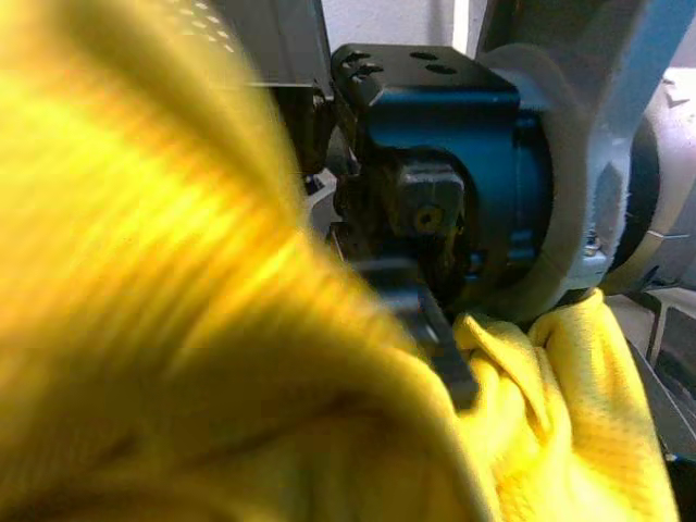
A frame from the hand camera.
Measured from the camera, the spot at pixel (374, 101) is 7.7 centimeters away.
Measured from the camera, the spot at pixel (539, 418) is 7.4 centimeters away.
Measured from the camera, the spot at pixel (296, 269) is 6.1 centimeters away.
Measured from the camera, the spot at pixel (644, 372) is 8.3 centimeters away.
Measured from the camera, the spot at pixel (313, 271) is 6.2 centimeters away.
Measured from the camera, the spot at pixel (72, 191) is 5.2 centimeters away.
